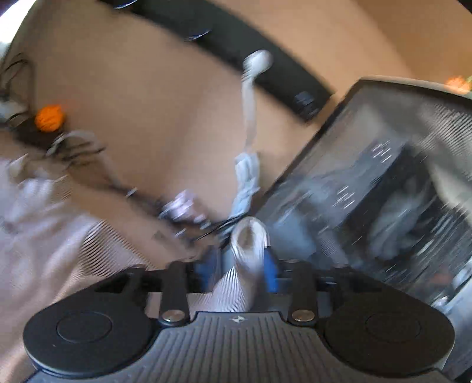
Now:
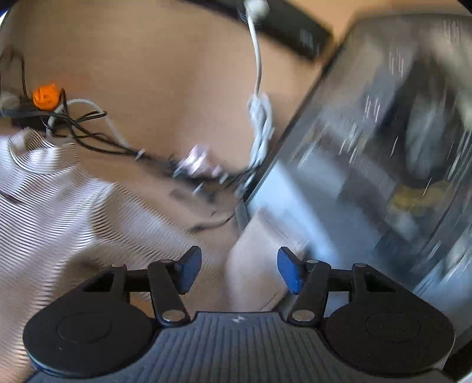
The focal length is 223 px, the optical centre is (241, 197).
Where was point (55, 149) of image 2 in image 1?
[50, 182]
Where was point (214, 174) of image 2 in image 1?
[196, 220]
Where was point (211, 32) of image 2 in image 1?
[211, 82]
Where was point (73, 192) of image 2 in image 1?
[63, 226]
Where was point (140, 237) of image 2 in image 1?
hidden
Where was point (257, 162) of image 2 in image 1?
[238, 216]
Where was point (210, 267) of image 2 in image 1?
hidden
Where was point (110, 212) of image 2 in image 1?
[95, 250]
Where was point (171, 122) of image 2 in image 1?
[163, 166]
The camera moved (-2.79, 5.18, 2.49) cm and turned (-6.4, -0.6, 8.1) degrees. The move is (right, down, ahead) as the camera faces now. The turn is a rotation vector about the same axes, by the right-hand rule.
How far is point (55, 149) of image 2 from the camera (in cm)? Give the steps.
Match in image 1: (50, 182)
Lens distortion: too large to triangulate
Depth by eye: about 21.0 cm
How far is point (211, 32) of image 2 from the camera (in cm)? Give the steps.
Match in image 1: (211, 82)
Lens distortion: too large to triangulate
Depth by eye: about 29.6 cm
